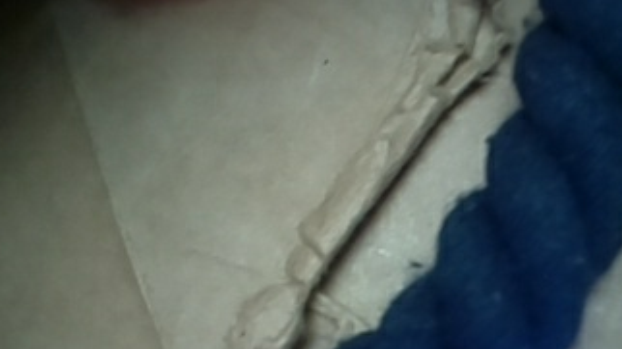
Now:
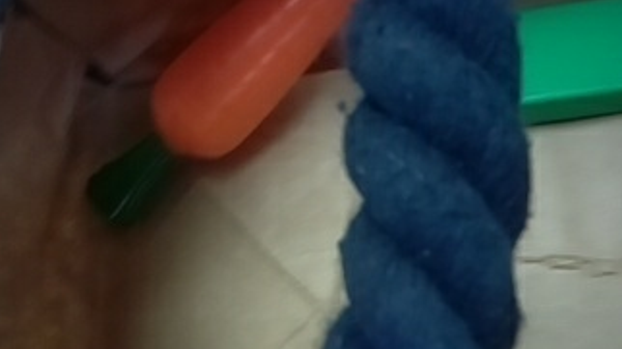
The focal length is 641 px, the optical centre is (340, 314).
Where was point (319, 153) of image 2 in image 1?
[312, 45]
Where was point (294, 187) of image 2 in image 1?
[230, 100]
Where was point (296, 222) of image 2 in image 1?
[203, 179]
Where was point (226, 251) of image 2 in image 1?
[47, 184]
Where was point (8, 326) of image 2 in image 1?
out of view
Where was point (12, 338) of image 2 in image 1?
out of view
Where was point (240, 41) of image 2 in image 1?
out of view
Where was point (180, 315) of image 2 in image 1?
out of view
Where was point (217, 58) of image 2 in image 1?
out of view
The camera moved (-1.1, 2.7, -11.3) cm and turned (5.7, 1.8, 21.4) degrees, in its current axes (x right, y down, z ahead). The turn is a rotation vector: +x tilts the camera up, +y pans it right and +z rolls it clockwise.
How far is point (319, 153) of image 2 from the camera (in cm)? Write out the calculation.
Match in image 1: (312, 45)
Lens distortion: small
Without the rotation = (312, 45) rotated by (-5.7, -1.8, -21.4) degrees = (212, 146)
Disparity in x = 212 - 319 = -107 px
Pixels from centre = 212 - 340 = -128 px
Depth = (focal length · move right - pixels from centre · move ahead) / disparity = (641 · (-1.1) - (-128) · (-11.3)) / (-107) = (-705.1 - 1446.4) / (-107) = -2151.5 / (-107) = 20.1 cm
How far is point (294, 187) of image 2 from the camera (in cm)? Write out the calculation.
Match in image 1: (230, 100)
Lens distortion: small
Without the rotation = (230, 100) rotated by (-5.7, -1.8, -21.4) degrees = (155, 223)
Disparity in x = 155 - 294 = -139 px
Pixels from centre = 155 - 340 = -185 px
Depth = (focal length · move right - pixels from centre · move ahead) / disparity = (641 · (-1.1) - (-185) · (-11.3)) / (-139) = (-705.1 - 2090.5) / (-139) = -2795.6 / (-139) = 20.1 cm
